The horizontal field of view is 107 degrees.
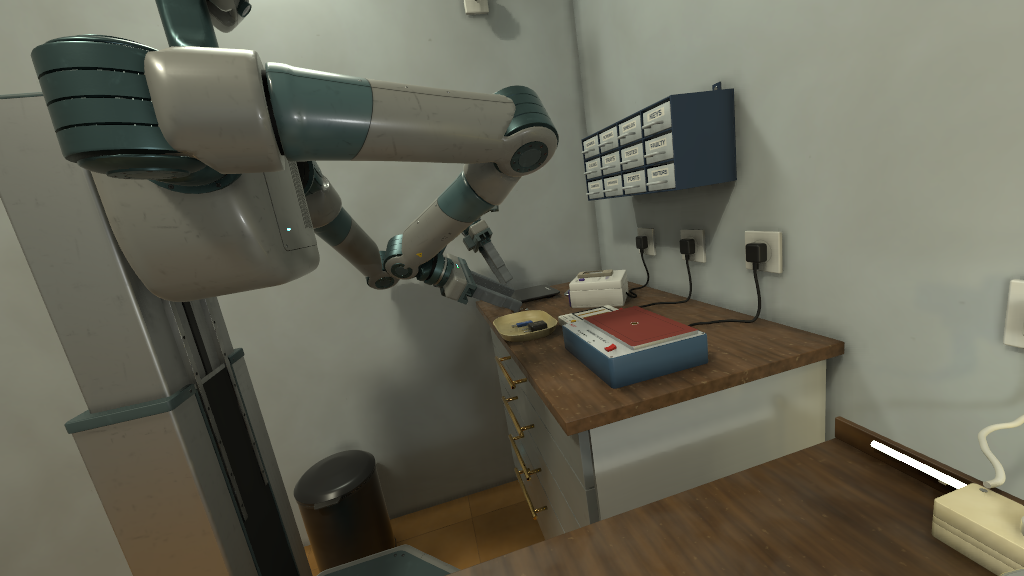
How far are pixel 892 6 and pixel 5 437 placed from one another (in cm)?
231.8

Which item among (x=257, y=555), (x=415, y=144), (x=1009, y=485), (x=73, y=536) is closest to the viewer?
(x=415, y=144)

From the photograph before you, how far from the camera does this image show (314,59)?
119.6cm

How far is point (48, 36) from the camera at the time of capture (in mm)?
1040

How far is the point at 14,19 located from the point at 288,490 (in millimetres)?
1584

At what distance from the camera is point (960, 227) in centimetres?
50.2

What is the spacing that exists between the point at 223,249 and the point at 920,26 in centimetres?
95.4

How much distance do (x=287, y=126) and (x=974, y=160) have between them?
0.811 metres

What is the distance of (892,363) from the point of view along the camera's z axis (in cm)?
61.0

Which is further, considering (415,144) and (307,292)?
(307,292)

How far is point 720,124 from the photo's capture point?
2.613 ft

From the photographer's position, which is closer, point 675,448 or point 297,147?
point 297,147

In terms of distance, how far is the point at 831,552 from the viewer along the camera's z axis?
1.213 feet

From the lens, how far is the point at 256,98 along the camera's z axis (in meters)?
0.364

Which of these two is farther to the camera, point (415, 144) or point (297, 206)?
point (297, 206)

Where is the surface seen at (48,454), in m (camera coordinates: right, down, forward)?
(-1.452, 0.522, 1.200)

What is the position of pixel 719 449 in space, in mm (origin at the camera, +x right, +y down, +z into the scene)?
(371, 289, 686)

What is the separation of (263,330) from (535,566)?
48.97 inches

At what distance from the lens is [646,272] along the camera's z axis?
48.86 inches

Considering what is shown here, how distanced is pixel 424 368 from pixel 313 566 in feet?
2.558

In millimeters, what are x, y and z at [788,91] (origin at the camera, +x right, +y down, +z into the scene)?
(494, -351, 684)

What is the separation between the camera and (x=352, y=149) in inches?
17.28

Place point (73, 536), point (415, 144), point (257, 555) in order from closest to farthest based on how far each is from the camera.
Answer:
point (415, 144) → point (257, 555) → point (73, 536)
